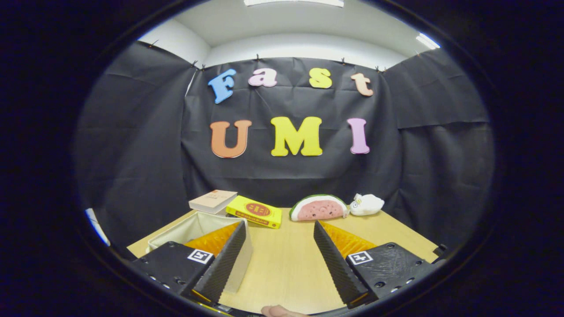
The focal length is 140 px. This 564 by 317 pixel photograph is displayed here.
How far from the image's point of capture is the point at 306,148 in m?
0.97

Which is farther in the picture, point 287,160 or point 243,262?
point 287,160

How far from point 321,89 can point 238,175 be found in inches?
38.55

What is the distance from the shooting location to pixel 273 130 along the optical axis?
3.205 ft

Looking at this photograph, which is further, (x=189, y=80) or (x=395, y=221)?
(x=189, y=80)

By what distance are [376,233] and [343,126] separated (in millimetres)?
830

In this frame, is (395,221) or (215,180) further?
(215,180)

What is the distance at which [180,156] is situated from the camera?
36.13 inches

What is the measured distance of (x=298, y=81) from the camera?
975 mm

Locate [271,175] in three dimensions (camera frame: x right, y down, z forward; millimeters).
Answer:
(-99, 116, 962)

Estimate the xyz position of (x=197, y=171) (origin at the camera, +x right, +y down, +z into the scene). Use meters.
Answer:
(-0.700, 0.099, 0.966)

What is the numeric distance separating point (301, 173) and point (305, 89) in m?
0.74

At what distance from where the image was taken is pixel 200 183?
97.1 cm

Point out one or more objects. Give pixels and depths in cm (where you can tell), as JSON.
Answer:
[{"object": "light wooden table", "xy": [286, 264], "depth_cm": 32.8}, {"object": "yellow book", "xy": [255, 211], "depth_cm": 60.7}, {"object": "tan book", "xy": [213, 200], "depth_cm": 61.3}, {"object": "small white plush", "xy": [366, 204], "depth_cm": 62.3}, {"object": "person", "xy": [277, 311]}, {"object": "watermelon-slice plush", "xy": [318, 208], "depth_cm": 63.1}]

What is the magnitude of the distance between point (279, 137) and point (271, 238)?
0.73 meters

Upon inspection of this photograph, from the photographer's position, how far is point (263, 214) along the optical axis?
1.992ft

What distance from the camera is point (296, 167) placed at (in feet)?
3.15

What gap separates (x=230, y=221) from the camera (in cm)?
35.5
